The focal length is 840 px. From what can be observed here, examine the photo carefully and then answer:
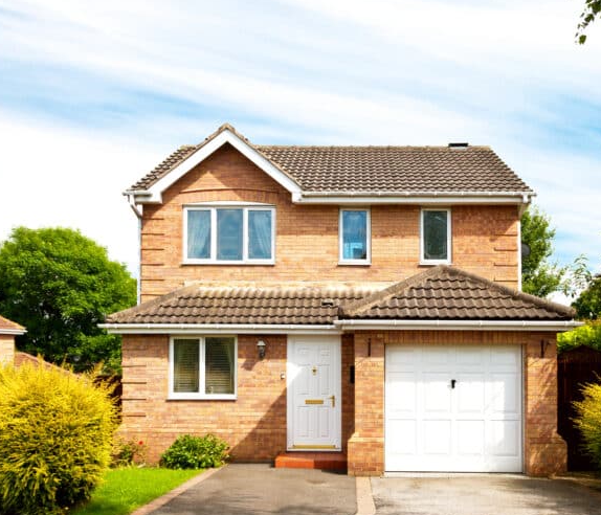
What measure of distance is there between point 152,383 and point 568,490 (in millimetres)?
8901

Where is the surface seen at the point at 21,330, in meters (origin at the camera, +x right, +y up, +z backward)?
(-14.55, -3.79, -43.66)

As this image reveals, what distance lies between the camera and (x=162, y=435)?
59.9ft

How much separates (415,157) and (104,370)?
107ft

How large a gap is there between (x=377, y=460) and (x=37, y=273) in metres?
46.9

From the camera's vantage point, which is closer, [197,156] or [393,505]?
[393,505]

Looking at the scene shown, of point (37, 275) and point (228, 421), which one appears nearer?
point (228, 421)

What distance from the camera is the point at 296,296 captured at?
19610 millimetres

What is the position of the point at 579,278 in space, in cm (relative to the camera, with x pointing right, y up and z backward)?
(936, -72, -2804)

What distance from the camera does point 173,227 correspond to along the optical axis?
20649 millimetres

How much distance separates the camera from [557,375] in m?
17.3

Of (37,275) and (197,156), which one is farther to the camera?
(37,275)

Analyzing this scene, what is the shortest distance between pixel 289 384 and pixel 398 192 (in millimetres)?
5356

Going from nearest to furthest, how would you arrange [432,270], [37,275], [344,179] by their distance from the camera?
[432,270], [344,179], [37,275]

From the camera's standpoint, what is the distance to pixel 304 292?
19.9 meters

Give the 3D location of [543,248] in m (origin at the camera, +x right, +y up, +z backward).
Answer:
(13.45, 0.49, -46.18)

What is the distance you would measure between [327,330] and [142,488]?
18.0 ft

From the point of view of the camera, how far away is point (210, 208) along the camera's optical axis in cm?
2069

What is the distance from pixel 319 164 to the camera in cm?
2283

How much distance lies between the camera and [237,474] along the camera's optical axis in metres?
16.2

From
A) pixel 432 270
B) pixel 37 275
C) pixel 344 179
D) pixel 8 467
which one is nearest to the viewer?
pixel 8 467

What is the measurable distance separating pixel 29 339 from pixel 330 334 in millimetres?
45409

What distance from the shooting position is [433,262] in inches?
807
